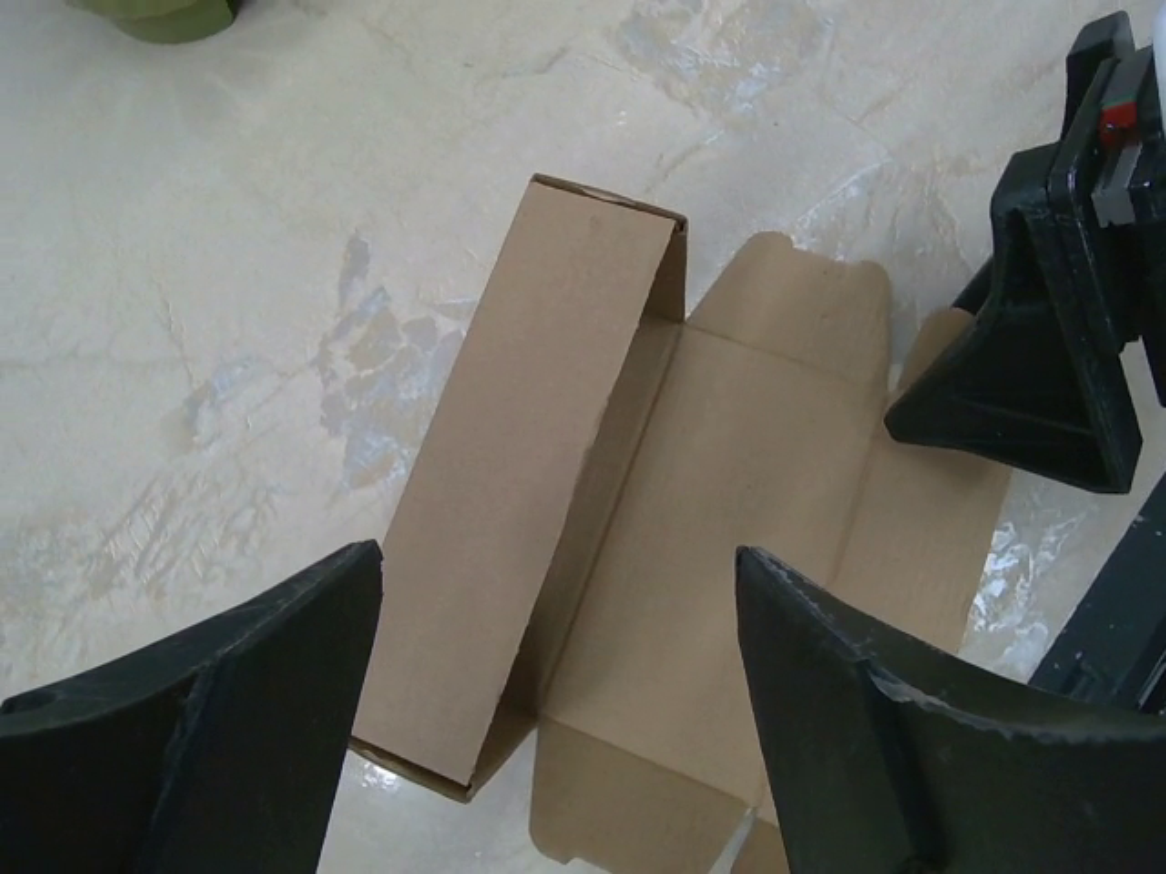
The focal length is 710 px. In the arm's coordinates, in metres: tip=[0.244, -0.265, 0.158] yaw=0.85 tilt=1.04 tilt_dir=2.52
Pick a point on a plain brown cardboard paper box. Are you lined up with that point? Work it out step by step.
Plain brown cardboard paper box: at (616, 441)
Going straight down, the gripper lands at: (625, 570)
Gap right in the image ≈ -0.004 m
Gap up in the image ≈ 0.053 m
Image right, in the arm's axes = (cos(yaw), sin(yaw)) = (cos(0.85), sin(0.85)) = (0.660, 0.751)
Image up, in the arm's axes = (-sin(yaw), cos(yaw)) = (-0.751, 0.660)
Move = gap right · image right + gap up · image up = -0.004 · (0.660, 0.751) + 0.053 · (-0.751, 0.660) = (-0.042, 0.032) m
Target = tip + move = (0.244, -0.265) + (-0.042, 0.032) = (0.202, -0.233) m
Distance to move = √((-0.042)² + 0.032²) = 0.053 m
Lined up (within 0.02 m)? 0.053 ≥ 0.02, so no
